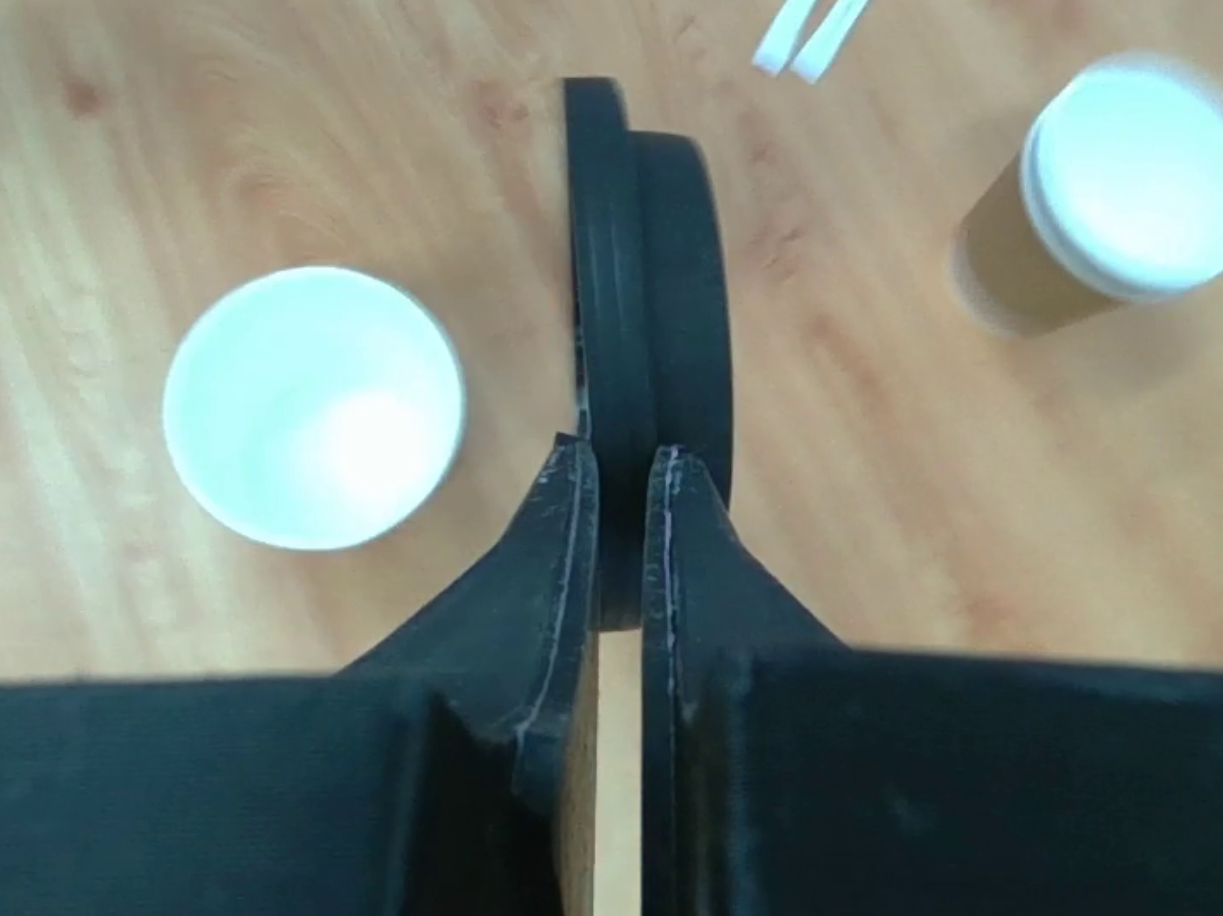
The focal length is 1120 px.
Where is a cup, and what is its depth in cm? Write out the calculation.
Location: (313, 383)
Opposite edges: (163, 408), (464, 408)
Size in pixels = 464 − 163 = 301 px
True size ≈ 8.9 cm
Distance = focal length × true size ÷ size in pixels = 1120 × 8.9 ÷ 301 = 33.1 cm
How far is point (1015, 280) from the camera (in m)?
0.46
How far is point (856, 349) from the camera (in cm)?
47.2
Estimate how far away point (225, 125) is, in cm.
45.6
